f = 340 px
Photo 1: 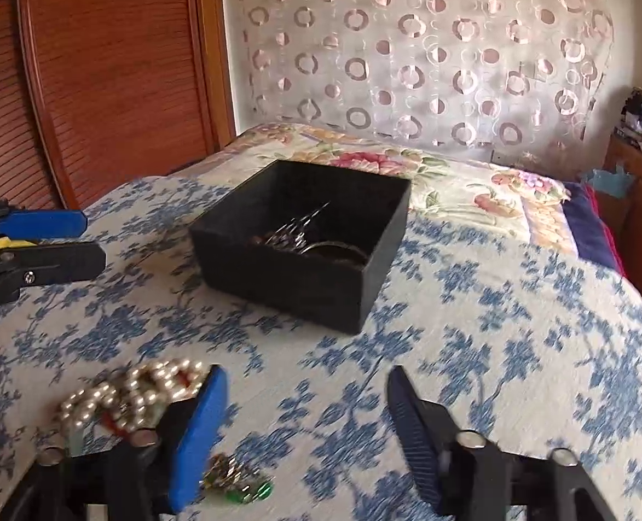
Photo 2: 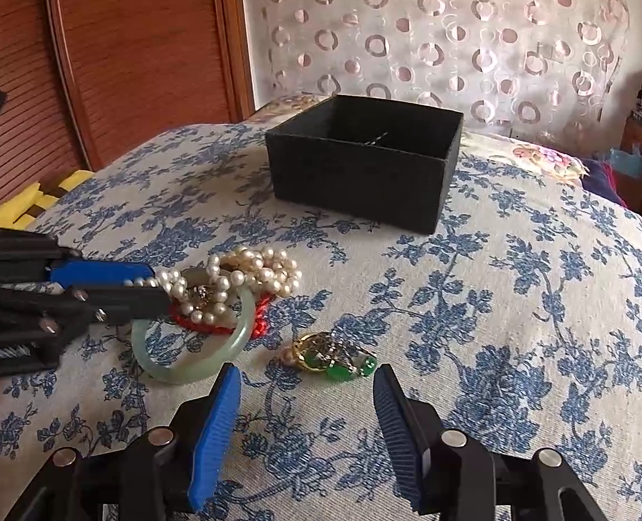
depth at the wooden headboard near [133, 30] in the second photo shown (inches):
29.5
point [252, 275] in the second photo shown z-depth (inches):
6.8
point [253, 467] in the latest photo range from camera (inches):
4.5
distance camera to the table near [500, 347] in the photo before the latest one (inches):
7.9
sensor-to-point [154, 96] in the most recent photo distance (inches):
36.8
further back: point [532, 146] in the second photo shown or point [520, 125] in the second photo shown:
point [520, 125] in the second photo shown
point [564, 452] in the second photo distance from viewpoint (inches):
4.1
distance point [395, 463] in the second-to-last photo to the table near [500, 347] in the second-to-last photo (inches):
4.3
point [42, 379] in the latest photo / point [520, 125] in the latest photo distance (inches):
88.8
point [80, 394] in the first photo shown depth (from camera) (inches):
6.8
